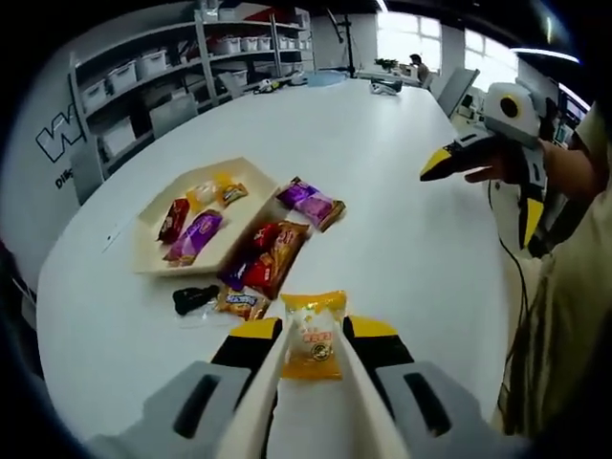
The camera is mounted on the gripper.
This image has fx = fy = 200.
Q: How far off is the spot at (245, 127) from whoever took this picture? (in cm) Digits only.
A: 50.8
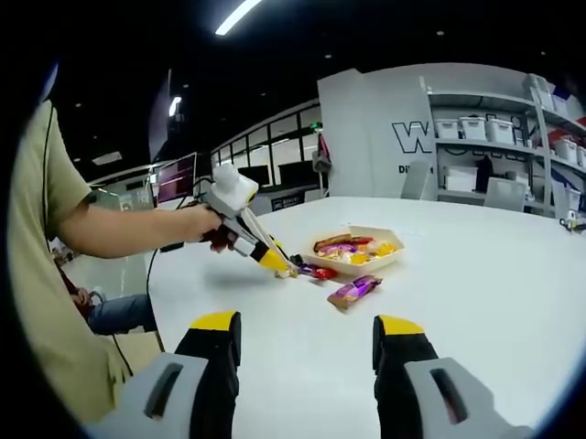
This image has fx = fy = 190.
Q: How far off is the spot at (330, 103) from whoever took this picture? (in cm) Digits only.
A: 256.1
